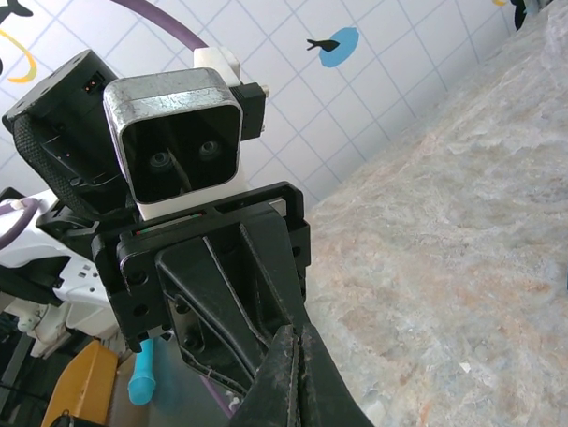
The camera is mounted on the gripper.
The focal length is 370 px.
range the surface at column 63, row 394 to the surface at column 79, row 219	30.4 in.
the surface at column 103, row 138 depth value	7.5 in.
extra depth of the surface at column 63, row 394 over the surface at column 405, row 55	4.8 in.
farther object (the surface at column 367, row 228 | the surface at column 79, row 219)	The surface at column 367, row 228.
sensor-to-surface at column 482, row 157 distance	21.5 in.
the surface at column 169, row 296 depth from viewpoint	6.0 in.
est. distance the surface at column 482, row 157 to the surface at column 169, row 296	21.1 in.
